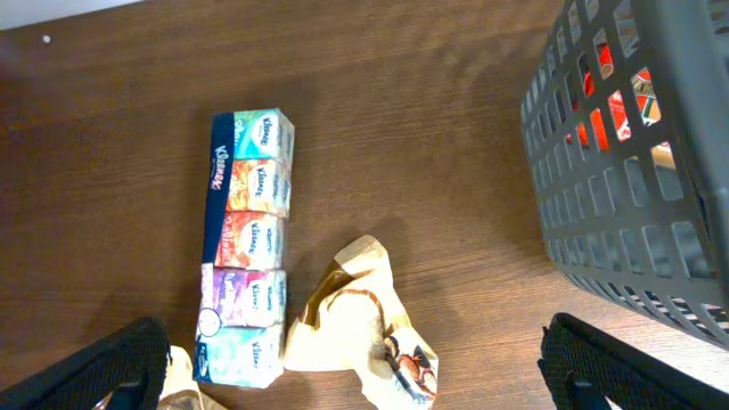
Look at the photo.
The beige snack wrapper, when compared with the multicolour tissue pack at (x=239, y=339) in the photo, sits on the right.
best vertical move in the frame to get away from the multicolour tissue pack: up
